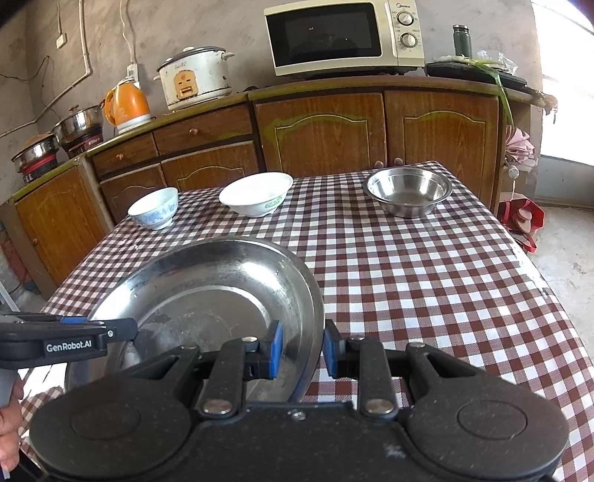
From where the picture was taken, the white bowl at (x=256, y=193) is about 58 cm away.
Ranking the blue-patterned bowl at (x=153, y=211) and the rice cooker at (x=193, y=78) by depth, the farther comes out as the rice cooker.
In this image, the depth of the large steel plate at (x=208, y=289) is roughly 20 cm.
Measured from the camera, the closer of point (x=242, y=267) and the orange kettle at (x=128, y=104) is point (x=242, y=267).
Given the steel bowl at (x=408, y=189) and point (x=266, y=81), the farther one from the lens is point (x=266, y=81).
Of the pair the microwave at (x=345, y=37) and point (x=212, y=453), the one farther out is the microwave at (x=345, y=37).
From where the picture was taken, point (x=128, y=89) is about 82 cm away.
